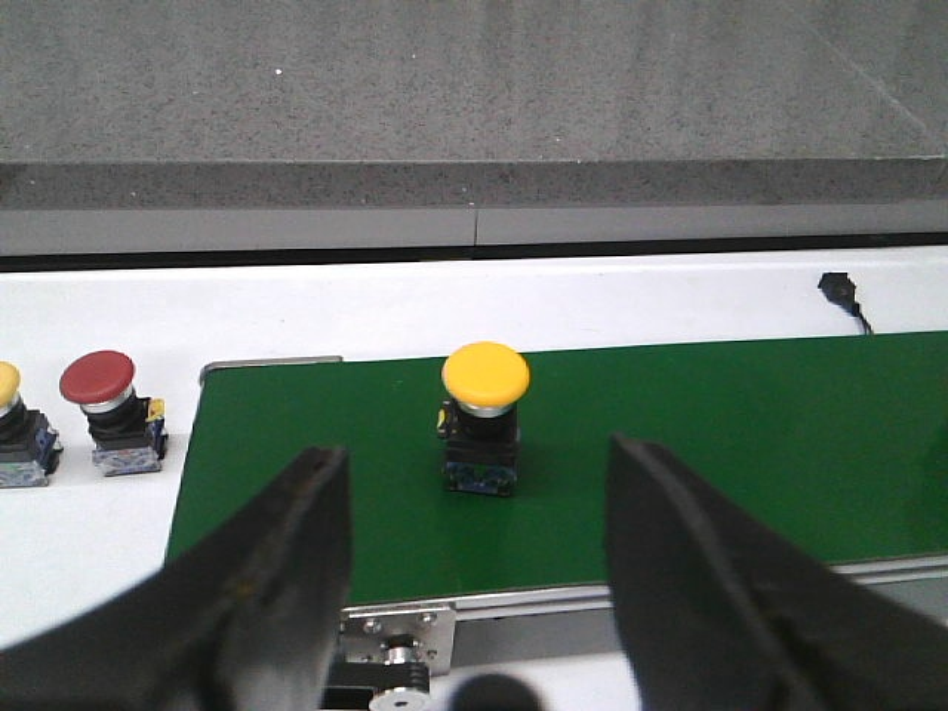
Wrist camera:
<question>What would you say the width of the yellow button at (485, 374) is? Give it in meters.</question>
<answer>roughly 0.040 m</answer>
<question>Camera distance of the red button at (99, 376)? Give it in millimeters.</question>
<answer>I'd say 400 mm.</answer>
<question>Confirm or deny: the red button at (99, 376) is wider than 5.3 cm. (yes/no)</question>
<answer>no</answer>
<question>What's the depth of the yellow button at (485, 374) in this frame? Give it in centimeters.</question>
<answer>Roughly 33.0 cm.</answer>
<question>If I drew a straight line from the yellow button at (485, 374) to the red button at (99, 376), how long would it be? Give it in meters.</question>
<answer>Around 0.222 m, point to point.</answer>
